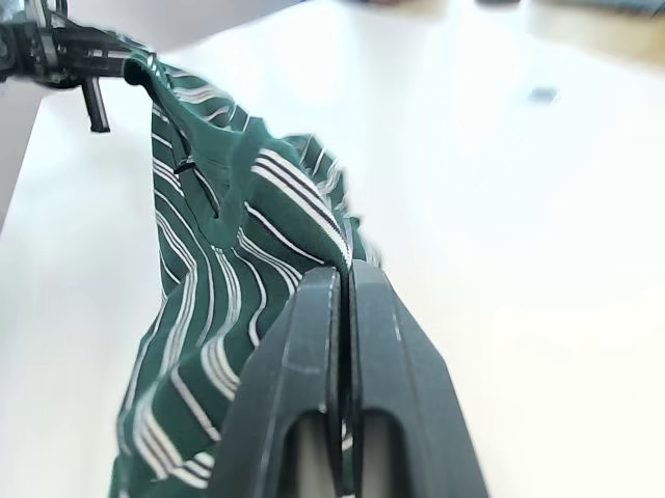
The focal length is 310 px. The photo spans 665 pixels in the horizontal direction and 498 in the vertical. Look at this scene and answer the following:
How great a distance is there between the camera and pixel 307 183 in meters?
0.114

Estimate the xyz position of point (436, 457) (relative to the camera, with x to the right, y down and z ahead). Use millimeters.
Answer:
(15, 30, 48)

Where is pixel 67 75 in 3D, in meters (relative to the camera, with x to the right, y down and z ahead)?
(-0.211, -0.146, 0.243)

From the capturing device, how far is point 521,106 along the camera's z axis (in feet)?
1.183

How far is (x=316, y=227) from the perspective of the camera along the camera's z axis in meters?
0.103

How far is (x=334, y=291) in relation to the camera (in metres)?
0.077

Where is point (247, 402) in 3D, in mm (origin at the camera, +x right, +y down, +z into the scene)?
(-17, 26, 59)

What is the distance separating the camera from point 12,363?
0.843ft

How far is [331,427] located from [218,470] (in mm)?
20

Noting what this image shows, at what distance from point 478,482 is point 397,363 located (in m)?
0.021

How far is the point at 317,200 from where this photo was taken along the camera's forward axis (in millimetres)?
110

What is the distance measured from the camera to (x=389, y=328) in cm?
6.5

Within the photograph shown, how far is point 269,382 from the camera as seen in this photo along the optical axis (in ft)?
0.197

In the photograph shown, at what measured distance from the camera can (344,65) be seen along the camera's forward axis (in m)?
0.515
